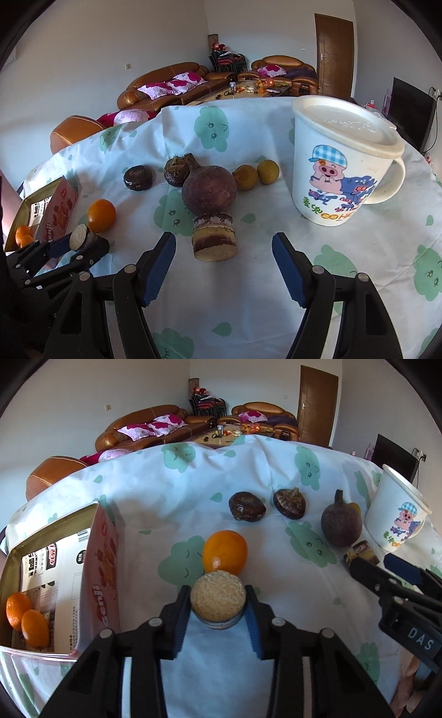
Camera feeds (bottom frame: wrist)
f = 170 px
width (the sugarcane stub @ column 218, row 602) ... 3.3 centimetres.
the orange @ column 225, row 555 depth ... 12.0 centimetres.
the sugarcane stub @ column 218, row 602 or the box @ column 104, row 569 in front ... The sugarcane stub.
